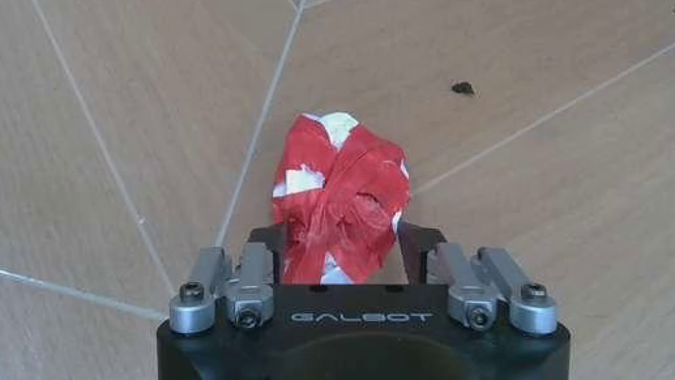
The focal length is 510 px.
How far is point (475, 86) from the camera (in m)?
0.32
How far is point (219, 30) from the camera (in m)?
0.32
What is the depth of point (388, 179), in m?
0.21
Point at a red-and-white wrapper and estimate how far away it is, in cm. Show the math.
Position in the image: (341, 187)
Edge pixels: (273, 197), (408, 197)
Size in the image = 408 - 273 = 135 px
Real size ≈ 5.6 cm
Distance from the camera = focal length * real size / size in the image = 510 * 5.6 / 135 = 21.2 cm
